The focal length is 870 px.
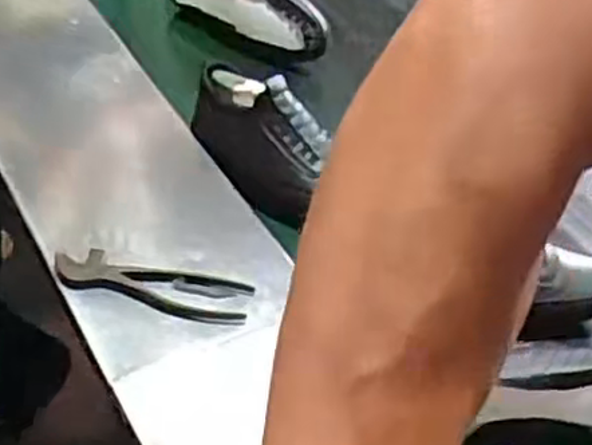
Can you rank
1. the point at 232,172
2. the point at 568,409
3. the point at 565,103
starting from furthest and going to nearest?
the point at 232,172 → the point at 568,409 → the point at 565,103

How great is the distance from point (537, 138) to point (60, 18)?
1335 mm

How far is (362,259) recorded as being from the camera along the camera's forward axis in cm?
25.3

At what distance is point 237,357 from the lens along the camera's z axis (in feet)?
2.58

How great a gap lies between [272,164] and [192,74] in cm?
32.0

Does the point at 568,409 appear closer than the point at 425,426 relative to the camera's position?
No

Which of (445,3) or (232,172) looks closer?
(445,3)

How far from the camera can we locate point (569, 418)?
750mm

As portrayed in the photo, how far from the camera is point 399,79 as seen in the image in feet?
0.89

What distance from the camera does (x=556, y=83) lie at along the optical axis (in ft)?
0.82

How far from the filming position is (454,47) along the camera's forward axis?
26.3 cm

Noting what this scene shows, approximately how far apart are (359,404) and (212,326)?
0.58m

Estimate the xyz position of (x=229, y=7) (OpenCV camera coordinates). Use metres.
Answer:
(-0.092, -0.298, 1.235)

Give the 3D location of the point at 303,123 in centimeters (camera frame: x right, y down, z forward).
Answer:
(0.8, -10.8, 97.1)

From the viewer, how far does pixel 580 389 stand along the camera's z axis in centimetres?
73.9

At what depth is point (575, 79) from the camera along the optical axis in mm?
248

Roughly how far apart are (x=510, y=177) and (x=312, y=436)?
9.5cm

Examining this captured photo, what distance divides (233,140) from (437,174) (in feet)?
2.46

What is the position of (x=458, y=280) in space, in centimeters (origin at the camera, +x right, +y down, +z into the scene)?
(4.7, 1.7, 24.9)

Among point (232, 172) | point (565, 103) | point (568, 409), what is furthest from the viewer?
point (232, 172)

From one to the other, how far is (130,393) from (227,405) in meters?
0.09

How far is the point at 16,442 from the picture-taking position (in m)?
1.14
